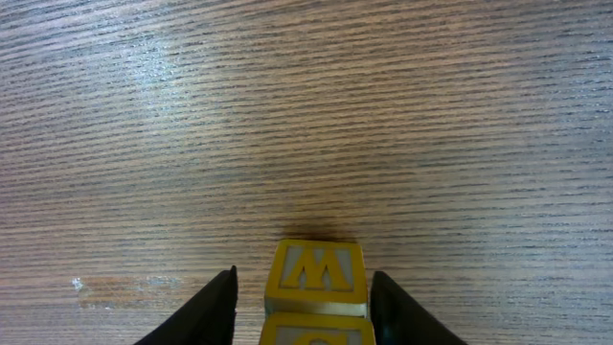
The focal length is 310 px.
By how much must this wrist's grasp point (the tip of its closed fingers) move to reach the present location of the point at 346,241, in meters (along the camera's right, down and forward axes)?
(0.016, -0.009, 0.019)

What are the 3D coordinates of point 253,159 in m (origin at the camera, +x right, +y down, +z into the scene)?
(-0.017, -0.004, 0.106)

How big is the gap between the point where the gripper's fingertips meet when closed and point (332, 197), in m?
0.031

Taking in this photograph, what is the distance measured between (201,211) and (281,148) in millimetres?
40

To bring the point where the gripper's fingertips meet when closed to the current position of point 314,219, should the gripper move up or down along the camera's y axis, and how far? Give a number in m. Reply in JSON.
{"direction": "up", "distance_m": 0.017}

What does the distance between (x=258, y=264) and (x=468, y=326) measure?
0.087 m

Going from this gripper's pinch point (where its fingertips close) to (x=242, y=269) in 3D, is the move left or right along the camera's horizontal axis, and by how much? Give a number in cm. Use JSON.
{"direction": "left", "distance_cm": 2.4}

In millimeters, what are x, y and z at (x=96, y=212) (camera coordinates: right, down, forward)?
(-82, 16, 122)

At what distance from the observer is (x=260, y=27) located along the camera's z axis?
91mm

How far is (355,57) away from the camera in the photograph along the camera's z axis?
3.59 inches

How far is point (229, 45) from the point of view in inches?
3.70

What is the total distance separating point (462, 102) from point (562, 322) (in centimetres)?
9.6

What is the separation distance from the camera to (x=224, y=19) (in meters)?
0.092

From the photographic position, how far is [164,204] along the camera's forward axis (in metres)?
0.117

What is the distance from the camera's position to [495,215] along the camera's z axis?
104 mm

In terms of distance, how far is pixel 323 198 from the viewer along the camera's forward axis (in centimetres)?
10.9

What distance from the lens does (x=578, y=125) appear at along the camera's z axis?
3.58 inches

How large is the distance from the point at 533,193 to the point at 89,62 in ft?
0.495

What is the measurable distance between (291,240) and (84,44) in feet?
0.307

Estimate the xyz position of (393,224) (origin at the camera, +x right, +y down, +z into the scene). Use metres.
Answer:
(0.031, 0.019, 0.109)

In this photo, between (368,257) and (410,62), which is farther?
(368,257)

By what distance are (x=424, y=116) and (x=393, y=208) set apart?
0.033 m

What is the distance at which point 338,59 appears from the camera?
92 mm

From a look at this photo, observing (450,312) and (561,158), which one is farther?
(450,312)
